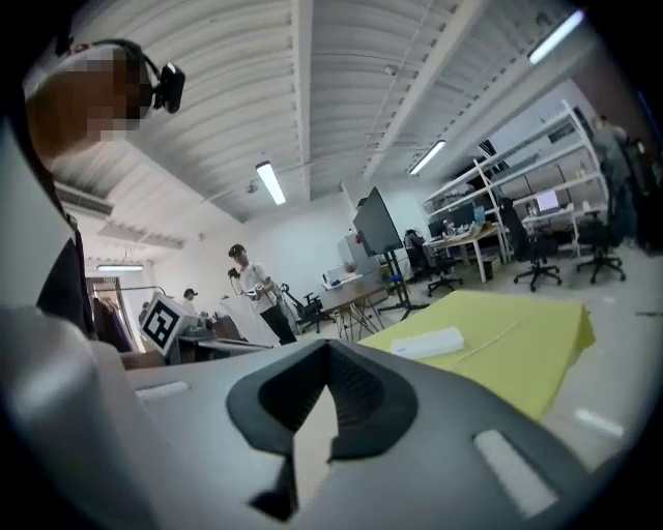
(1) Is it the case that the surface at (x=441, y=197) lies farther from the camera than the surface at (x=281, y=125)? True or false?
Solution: True
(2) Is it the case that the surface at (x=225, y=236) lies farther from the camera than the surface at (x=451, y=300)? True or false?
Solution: True
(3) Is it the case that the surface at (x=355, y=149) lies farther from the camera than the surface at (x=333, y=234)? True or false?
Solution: False
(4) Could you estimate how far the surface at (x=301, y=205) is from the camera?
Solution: Estimated at 3.49 meters.
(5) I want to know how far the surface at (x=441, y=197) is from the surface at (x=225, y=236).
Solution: About 5.75 meters.
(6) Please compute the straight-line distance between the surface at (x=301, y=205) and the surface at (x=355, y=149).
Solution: About 1.69 meters apart.
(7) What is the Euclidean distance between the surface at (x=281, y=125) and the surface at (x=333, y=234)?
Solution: Roughly 2.35 meters.
